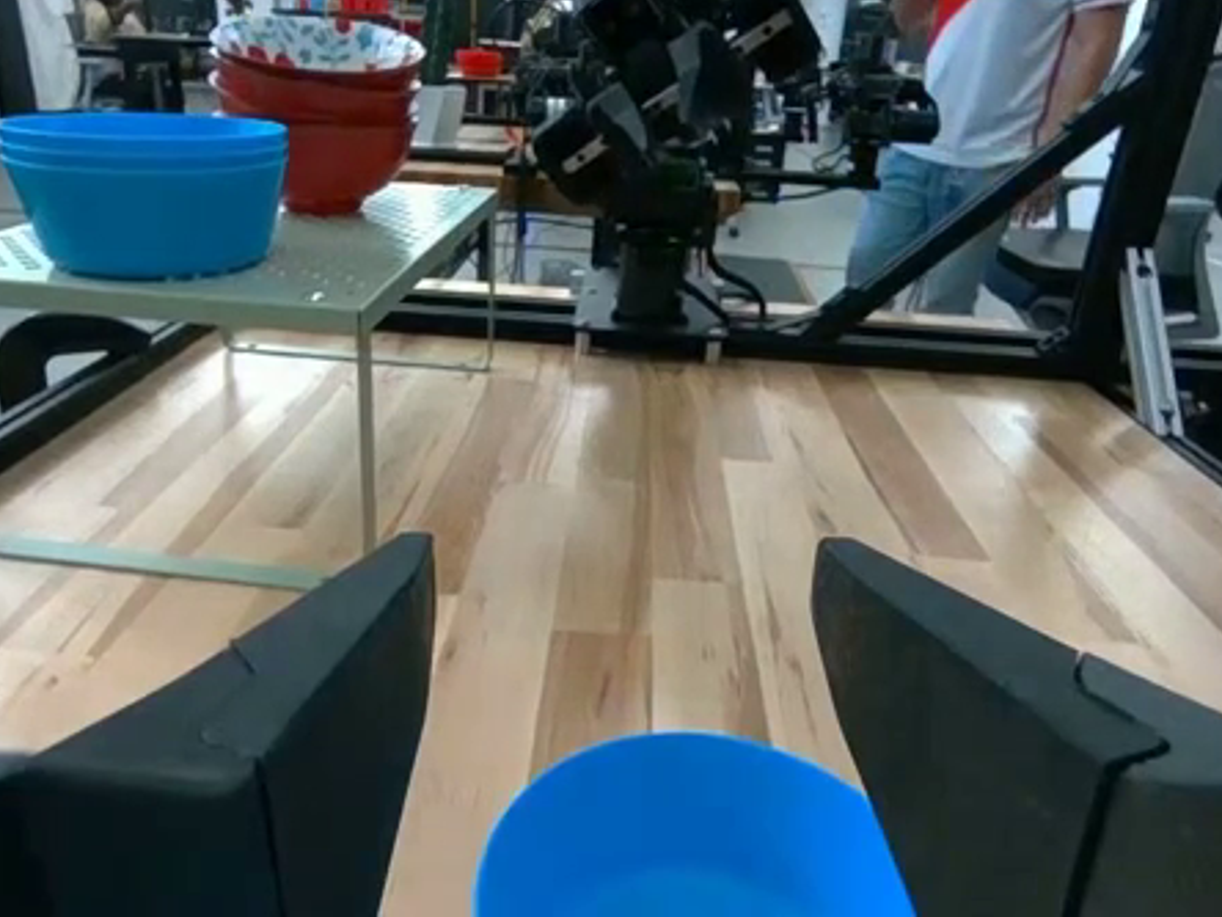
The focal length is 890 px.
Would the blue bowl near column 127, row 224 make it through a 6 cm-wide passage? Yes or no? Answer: yes
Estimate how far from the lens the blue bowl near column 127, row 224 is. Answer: 36 cm
